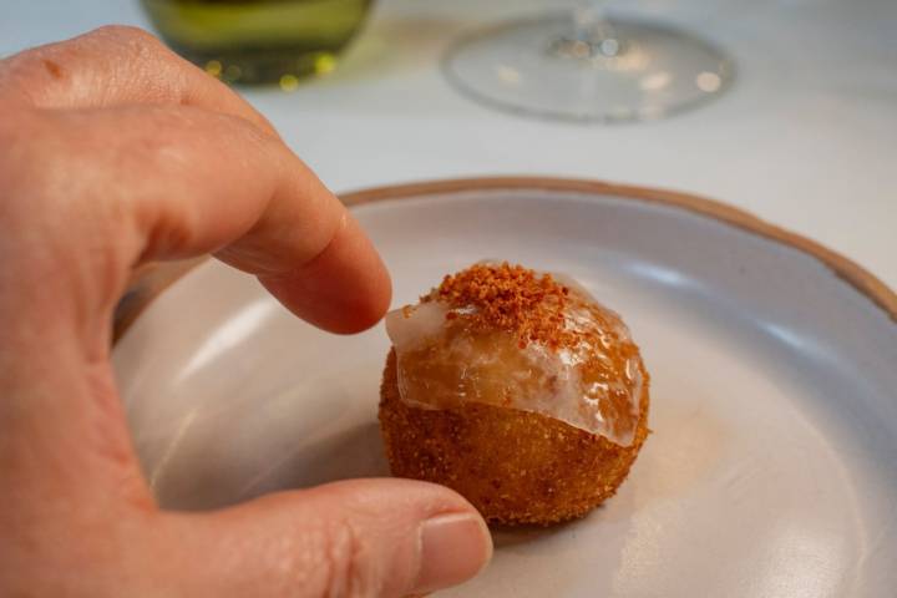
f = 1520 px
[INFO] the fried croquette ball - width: 4 cm
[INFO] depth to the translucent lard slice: 22 cm
